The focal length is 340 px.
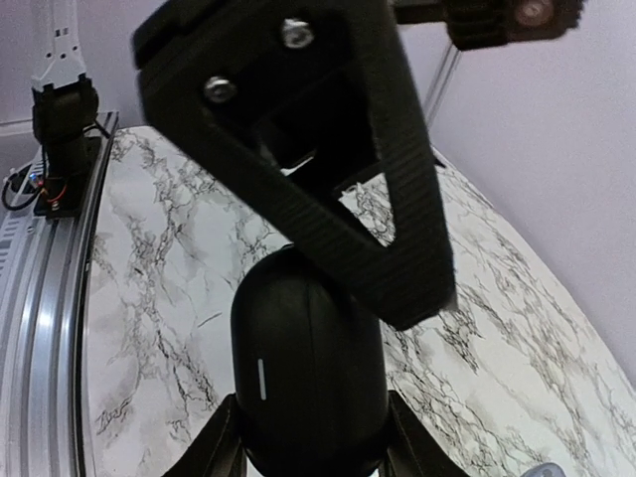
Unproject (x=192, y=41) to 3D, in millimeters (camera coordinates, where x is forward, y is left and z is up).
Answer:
(68, 27, 46)

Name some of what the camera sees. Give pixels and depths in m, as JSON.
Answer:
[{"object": "case", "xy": [308, 368], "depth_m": 0.072}]

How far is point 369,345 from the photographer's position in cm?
7.9

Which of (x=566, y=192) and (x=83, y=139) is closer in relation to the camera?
(x=83, y=139)

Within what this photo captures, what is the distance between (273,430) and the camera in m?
0.070

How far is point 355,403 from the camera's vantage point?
7.2 cm

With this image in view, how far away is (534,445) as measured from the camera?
0.886 feet

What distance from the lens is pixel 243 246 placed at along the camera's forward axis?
0.396 m

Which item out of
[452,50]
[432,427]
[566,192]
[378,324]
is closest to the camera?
[378,324]

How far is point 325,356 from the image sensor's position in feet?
0.240

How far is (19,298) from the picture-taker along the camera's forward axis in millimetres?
262

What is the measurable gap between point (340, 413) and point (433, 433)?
0.273 metres

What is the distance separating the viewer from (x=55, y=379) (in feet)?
0.732

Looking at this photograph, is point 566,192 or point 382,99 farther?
point 566,192

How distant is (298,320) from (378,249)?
2.5cm

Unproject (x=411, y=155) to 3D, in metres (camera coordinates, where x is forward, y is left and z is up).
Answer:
(0.062, -0.019, 0.015)

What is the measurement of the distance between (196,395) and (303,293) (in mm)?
234

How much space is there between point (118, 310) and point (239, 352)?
0.902ft
